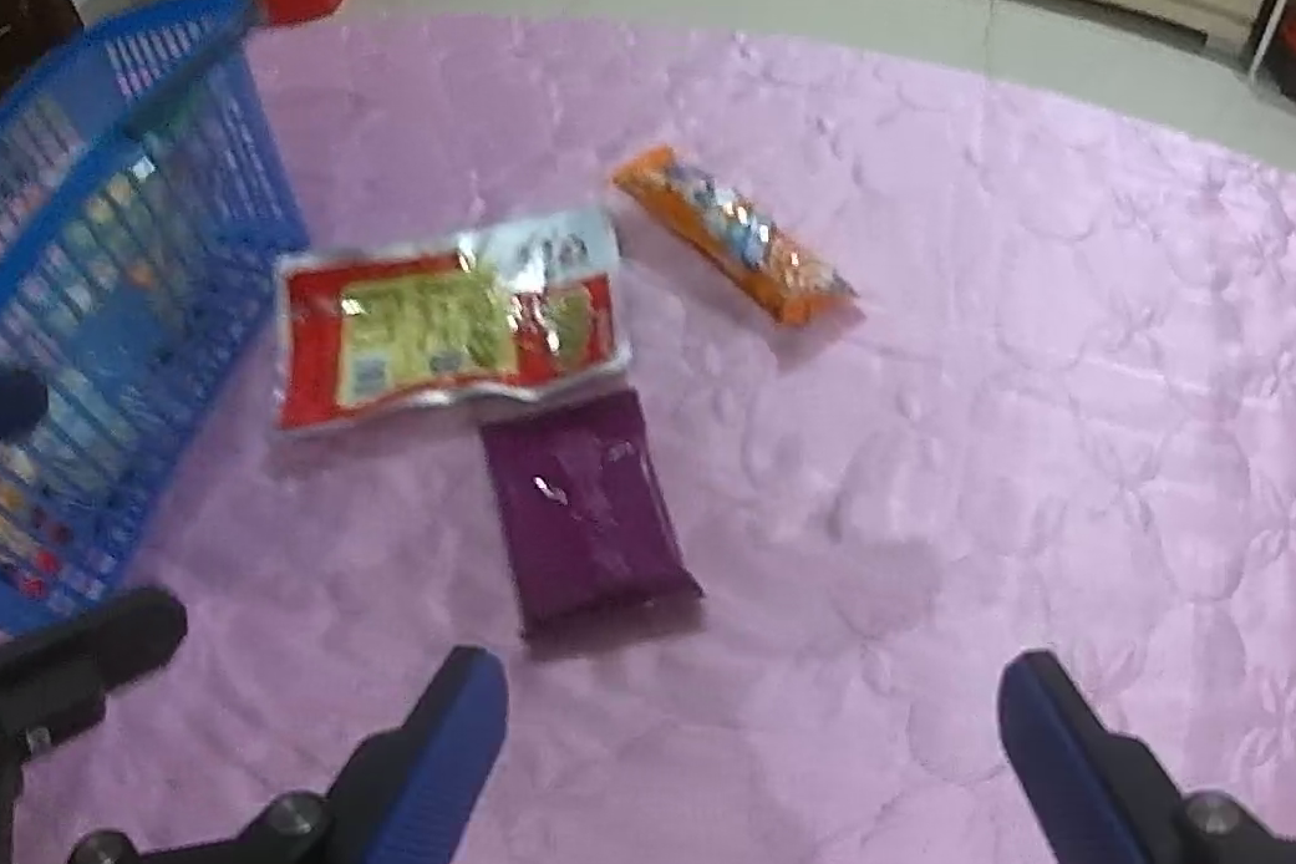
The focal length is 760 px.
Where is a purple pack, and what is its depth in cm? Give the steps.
Position in the image: (588, 518)
Endpoints: (505, 539), (662, 496)
Size in pixels = √((662 - 505)² + (539 - 496)²) = 163 px
Actual size ≈ 5.1 cm
Distance = focal length × actual size / size in pixels = 760 × 5.1 / 163 = 23.8 cm
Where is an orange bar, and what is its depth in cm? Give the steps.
Position in the image: (737, 238)
Endpoints: (709, 265), (758, 206)
Size in pixels = √((758 - 709)² + (265 - 206)²) = 77 px
Actual size ≈ 2.8 cm
Distance = focal length × actual size / size in pixels = 760 × 2.8 / 77 = 27.6 cm
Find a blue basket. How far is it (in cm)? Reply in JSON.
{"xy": [127, 207], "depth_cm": 17.6}
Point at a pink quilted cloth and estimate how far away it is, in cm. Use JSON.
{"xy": [1123, 418], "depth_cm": 25.1}
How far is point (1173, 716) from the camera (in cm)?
19.8
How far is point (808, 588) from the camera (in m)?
0.223
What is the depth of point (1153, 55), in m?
1.150
